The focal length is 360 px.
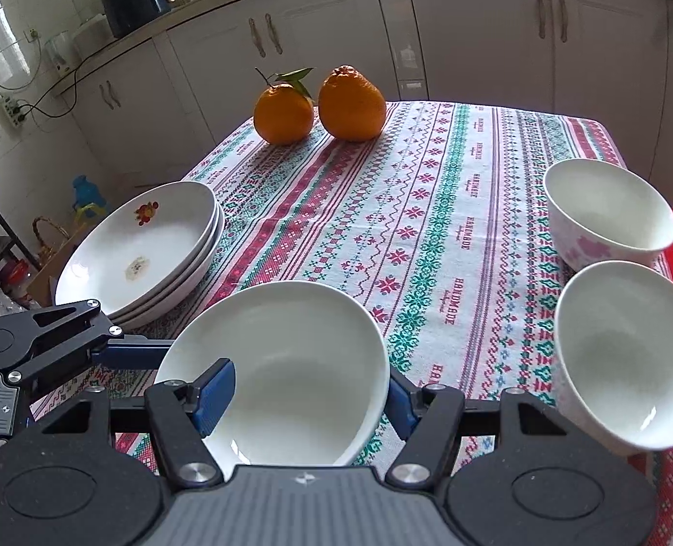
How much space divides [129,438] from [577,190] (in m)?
0.387

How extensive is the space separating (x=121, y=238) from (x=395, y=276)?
11.60 inches

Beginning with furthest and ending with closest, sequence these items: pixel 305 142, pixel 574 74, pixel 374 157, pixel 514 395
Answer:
pixel 574 74
pixel 305 142
pixel 374 157
pixel 514 395

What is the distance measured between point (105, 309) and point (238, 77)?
107.4 centimetres

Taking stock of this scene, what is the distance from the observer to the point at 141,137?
55.89 inches

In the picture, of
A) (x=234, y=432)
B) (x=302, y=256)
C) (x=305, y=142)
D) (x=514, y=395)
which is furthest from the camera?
(x=305, y=142)

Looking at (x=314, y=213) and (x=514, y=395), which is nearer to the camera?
(x=514, y=395)

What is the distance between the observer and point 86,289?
0.989 ft

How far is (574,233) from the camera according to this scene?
0.194 meters

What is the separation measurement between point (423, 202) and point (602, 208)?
164 millimetres

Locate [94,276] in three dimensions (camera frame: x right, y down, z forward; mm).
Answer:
(-251, 2, 317)

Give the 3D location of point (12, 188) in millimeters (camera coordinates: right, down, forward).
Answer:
(-1518, -426, 1168)

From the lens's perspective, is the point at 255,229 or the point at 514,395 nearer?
the point at 514,395

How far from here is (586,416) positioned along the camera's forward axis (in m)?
0.119

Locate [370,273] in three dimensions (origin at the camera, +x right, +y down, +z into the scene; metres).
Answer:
(0.025, 0.000, 0.271)

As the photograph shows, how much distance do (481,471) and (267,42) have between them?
1212mm

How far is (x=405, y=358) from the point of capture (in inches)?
8.47

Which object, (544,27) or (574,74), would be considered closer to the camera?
(544,27)

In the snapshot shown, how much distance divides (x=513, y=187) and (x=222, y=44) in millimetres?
1111

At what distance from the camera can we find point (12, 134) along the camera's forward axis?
3.607ft

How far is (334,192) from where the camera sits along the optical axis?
356mm

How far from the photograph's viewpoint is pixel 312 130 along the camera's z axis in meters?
0.480

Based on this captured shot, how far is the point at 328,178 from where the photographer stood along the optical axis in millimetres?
377
